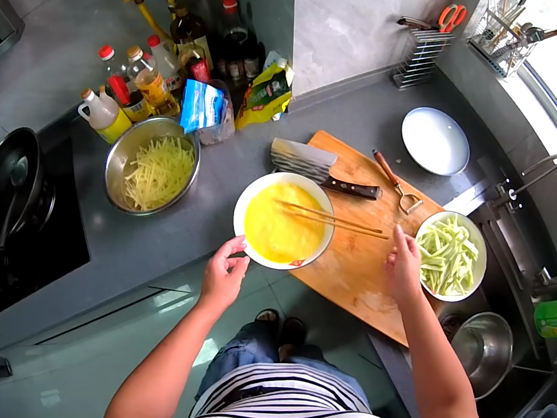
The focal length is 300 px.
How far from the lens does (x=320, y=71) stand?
655mm

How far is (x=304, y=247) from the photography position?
59.8cm

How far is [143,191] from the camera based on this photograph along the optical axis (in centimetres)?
63.5

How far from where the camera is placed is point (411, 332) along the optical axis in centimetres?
41.3

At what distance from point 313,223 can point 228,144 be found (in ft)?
1.00

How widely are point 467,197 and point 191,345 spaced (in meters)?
0.73

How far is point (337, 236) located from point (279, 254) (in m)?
0.14

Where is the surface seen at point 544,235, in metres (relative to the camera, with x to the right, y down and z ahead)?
(0.788, 0.085, 0.600)

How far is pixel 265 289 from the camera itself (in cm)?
137.1

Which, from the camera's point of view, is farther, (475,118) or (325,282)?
(475,118)

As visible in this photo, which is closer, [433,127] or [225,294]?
[225,294]

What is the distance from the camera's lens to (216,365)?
586 mm

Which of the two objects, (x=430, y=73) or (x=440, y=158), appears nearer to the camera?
(x=440, y=158)

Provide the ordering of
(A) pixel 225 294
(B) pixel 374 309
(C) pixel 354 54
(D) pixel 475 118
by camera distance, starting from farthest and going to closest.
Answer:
(D) pixel 475 118 → (C) pixel 354 54 → (B) pixel 374 309 → (A) pixel 225 294

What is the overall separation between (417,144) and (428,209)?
16.4 centimetres

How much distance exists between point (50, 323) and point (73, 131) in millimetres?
589

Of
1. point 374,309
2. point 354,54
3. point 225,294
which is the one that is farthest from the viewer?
point 354,54

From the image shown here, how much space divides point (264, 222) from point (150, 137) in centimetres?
34.8

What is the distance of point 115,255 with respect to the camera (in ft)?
2.08

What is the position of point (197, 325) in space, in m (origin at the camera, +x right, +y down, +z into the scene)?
(-0.122, 0.176, 0.408)

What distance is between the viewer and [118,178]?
615 millimetres

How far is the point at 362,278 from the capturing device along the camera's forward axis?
1.947 feet

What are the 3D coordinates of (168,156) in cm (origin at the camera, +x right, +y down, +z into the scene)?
(-25.9, -12.2, 65.3)
